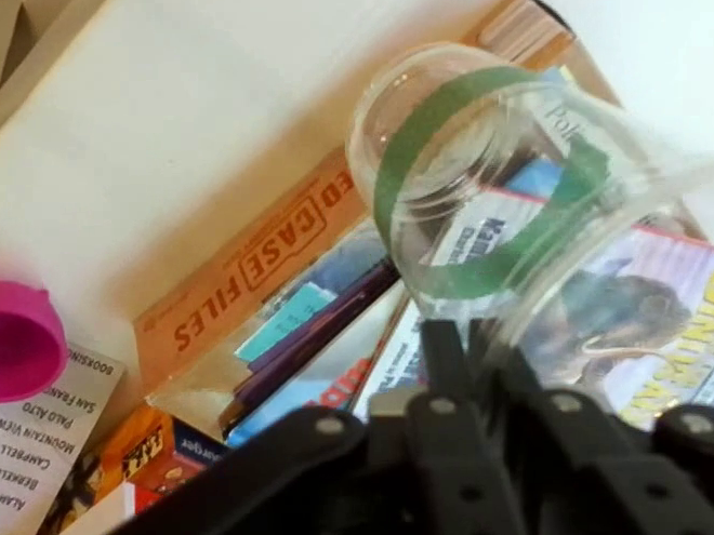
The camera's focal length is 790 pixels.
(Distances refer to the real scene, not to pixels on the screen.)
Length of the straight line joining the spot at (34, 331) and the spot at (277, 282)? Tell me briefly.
~0.126 meters

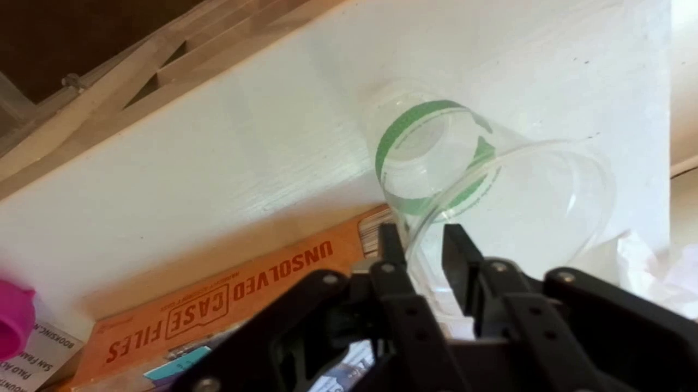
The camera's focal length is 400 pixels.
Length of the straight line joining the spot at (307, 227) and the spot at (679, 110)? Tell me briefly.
~0.582 meters

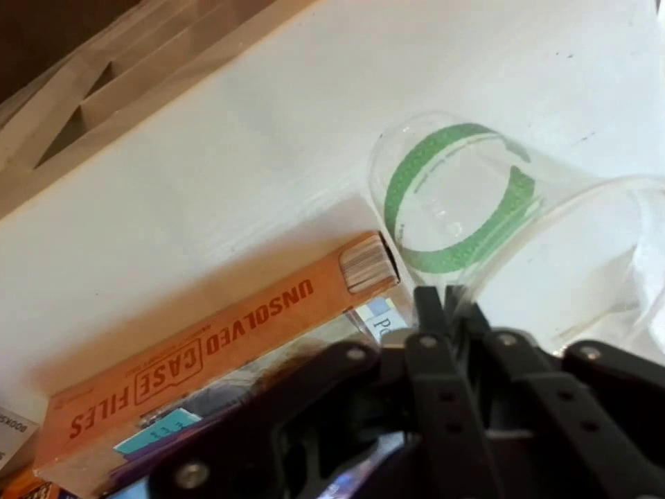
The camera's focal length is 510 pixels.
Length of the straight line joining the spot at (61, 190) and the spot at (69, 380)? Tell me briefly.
~0.143 meters

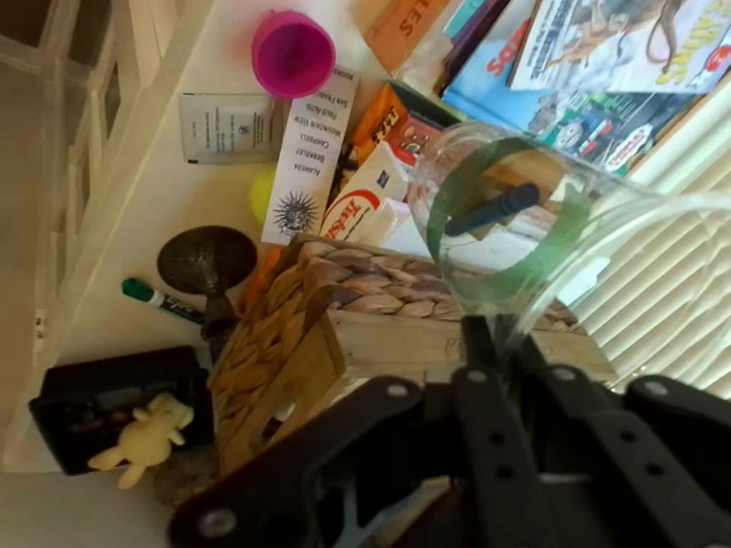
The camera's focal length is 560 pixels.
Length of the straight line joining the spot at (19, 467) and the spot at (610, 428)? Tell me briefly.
~0.840 meters

